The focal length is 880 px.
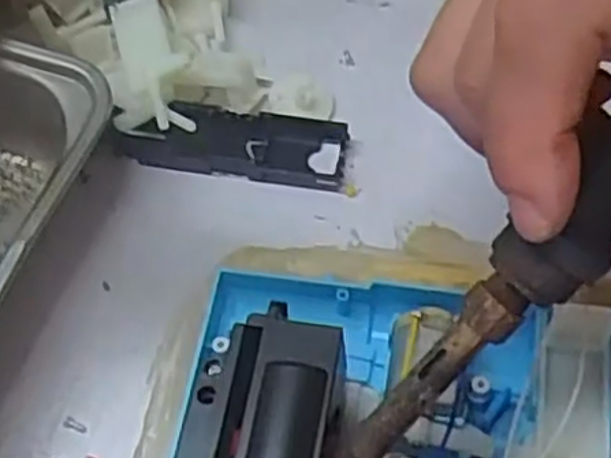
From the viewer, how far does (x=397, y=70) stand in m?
0.333

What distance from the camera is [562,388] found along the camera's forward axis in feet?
0.759

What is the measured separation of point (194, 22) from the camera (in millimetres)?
336

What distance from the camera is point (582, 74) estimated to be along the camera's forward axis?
15.7 cm

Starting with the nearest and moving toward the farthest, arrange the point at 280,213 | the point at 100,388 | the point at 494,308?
the point at 494,308, the point at 100,388, the point at 280,213

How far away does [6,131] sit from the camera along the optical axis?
1.001ft

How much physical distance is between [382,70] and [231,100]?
2.37 inches

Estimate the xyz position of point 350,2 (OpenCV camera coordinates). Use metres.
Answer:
(0.018, -0.090, 0.350)

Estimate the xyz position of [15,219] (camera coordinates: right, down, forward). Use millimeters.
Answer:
(-99, -3, 297)

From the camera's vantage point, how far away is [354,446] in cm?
19.8

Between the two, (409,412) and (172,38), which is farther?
(172,38)

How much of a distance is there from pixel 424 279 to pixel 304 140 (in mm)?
90

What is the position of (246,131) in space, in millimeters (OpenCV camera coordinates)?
(-21, -34, 312)

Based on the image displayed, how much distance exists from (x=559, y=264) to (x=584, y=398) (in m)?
0.060

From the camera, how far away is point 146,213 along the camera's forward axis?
0.304m

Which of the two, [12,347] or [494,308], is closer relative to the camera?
[494,308]

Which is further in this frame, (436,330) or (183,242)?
(183,242)

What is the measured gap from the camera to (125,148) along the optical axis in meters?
0.313

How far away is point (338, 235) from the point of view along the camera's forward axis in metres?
0.300

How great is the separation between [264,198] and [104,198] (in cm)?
5.6

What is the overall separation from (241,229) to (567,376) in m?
0.121

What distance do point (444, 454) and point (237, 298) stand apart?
0.231 feet

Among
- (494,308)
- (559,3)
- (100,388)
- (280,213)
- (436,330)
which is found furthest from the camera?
(280,213)
